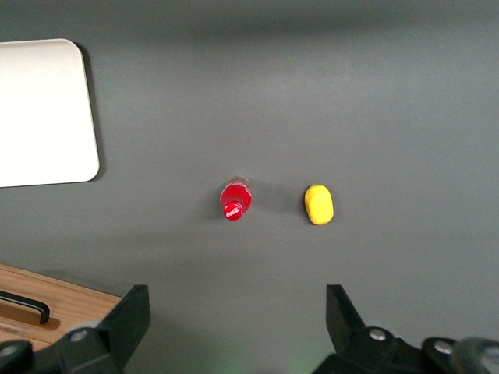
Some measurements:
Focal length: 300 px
### fingertips to the small red coke bottle, forward component along the gripper's axis only?
About 323 mm

